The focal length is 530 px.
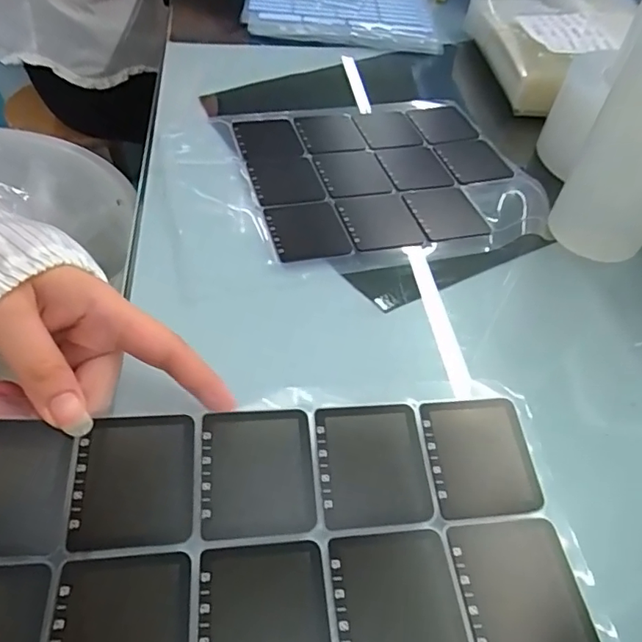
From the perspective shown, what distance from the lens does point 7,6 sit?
0.786 meters

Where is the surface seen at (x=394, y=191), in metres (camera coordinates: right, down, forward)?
(0.055, -0.097, 0.396)

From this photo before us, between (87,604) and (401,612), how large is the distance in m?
0.122

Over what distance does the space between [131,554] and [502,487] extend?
0.597ft

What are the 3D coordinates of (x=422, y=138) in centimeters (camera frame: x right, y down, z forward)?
(8.5, -15.3, 44.3)

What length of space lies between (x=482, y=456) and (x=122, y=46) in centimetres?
90.7

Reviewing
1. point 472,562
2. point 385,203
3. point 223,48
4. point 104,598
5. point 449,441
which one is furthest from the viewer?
point 223,48

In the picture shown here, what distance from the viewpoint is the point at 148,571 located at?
0.695 ft

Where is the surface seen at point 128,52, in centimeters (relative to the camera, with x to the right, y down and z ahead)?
(-32.1, -44.9, 88.4)

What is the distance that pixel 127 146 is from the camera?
3.224 feet

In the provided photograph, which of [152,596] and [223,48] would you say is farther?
[223,48]

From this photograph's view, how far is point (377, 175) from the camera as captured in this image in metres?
0.408

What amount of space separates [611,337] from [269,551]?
30.4 centimetres

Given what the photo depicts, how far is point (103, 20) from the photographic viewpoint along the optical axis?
83.4cm

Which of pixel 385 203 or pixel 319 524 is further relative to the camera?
pixel 385 203

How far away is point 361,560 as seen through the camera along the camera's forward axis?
221 millimetres

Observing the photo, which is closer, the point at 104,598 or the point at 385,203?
the point at 104,598

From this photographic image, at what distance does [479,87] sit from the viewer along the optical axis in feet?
1.780

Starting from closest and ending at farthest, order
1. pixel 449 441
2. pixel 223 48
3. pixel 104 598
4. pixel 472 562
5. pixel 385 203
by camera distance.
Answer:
pixel 104 598 < pixel 472 562 < pixel 449 441 < pixel 385 203 < pixel 223 48

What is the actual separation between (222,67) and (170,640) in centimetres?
47.5

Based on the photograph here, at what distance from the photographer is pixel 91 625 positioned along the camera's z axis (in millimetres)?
198

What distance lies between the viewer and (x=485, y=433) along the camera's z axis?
270 millimetres

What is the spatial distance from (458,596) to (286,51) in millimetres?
523
